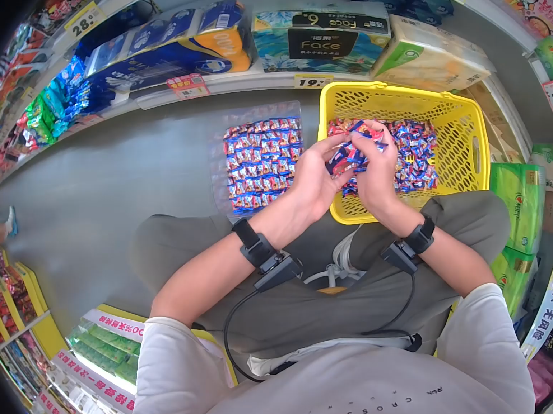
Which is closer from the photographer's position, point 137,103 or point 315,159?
point 315,159

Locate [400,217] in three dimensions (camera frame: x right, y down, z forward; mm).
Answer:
(175, 15, 278)

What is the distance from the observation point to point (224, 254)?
0.266 m

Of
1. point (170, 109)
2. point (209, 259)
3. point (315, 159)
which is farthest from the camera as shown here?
point (170, 109)

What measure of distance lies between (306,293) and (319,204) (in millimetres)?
212

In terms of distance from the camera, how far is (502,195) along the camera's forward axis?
16.15 inches

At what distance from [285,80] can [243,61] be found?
0.411ft

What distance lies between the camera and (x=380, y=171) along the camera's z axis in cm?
27.1

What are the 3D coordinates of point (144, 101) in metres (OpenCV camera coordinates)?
(-0.430, -0.336, 0.557)

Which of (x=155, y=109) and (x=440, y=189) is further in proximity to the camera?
(x=155, y=109)

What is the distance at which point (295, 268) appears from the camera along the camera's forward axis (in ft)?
0.968

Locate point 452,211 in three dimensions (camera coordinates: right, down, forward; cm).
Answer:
(32.1, 0.7, 31.1)

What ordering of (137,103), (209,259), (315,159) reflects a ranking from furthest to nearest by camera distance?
1. (137,103)
2. (315,159)
3. (209,259)

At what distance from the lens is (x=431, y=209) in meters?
0.360

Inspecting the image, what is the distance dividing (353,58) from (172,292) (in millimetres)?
558

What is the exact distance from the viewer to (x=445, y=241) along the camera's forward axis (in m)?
0.249

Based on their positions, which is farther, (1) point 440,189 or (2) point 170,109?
(2) point 170,109

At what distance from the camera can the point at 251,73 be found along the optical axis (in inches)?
19.99

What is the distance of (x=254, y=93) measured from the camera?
1.919ft

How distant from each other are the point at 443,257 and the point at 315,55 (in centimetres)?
47.4

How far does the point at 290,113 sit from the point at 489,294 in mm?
641

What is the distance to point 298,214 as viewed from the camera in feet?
0.928

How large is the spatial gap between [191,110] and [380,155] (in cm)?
63.2
